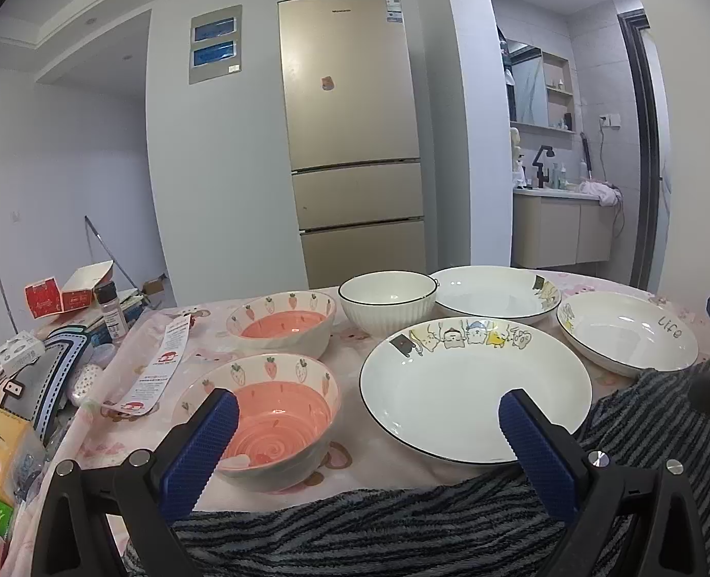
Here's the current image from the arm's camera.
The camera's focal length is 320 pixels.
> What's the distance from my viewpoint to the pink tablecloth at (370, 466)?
Somewhere near 20.1 cm.
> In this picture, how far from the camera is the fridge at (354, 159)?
Roughly 117.6 cm.
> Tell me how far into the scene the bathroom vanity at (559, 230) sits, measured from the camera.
It's 142.8 cm away.
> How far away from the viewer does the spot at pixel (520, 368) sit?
Around 27.6 cm.
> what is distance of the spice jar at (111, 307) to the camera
Its depth is about 39.5 cm.
